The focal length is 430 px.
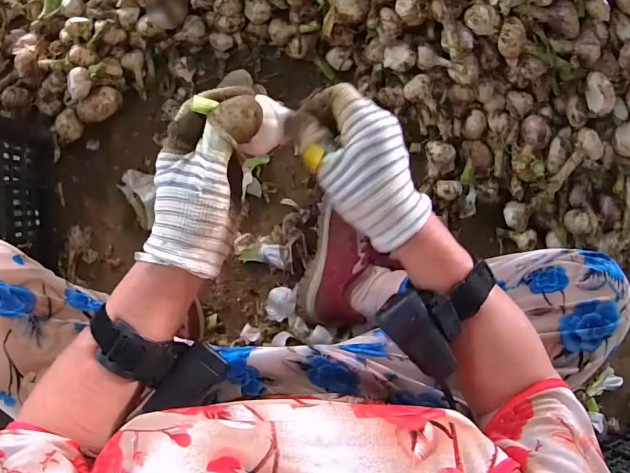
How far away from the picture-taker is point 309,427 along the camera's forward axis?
236mm

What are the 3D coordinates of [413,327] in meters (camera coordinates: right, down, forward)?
(0.072, 0.063, 0.294)

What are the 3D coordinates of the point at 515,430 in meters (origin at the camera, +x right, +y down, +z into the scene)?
(0.158, 0.138, 0.270)

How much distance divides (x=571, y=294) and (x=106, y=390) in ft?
1.413

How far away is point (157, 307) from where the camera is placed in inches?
10.94

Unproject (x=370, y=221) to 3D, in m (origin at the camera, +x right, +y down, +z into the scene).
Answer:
(0.040, -0.011, 0.305)

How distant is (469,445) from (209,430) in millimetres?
159

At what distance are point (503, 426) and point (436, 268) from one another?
134mm

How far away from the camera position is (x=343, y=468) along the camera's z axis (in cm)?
21.3

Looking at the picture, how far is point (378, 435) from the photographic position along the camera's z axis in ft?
0.774

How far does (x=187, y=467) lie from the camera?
195 millimetres

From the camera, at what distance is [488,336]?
0.303 meters

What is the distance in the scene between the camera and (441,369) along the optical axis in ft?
1.008

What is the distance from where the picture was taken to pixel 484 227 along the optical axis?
70.3cm

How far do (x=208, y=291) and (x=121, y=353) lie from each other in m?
0.391

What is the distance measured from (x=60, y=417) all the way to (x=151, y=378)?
0.248ft

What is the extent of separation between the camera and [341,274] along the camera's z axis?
0.598 meters

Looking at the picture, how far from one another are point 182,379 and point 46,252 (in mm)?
466
